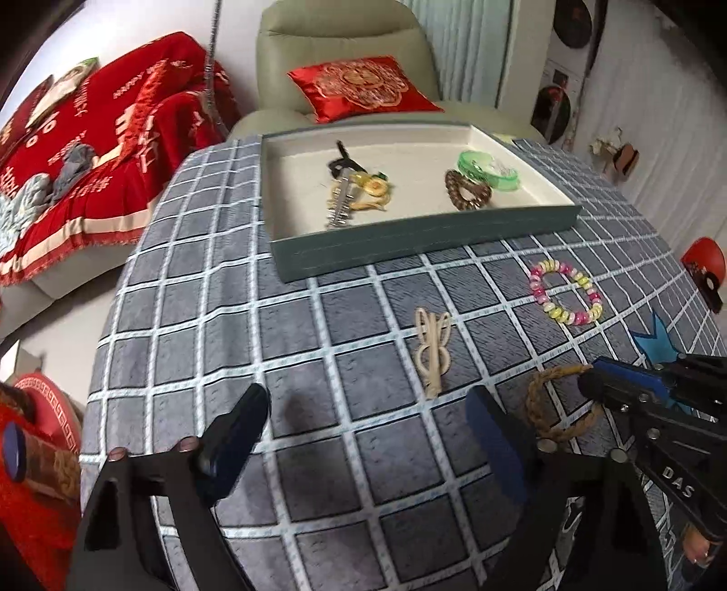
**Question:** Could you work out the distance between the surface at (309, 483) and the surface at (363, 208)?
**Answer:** 19.5 cm.

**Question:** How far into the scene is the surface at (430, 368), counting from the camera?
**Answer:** 14.1 cm.

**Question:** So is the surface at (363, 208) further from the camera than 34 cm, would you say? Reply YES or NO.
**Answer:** NO.

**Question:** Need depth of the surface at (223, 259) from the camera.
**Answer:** 18.6 cm.

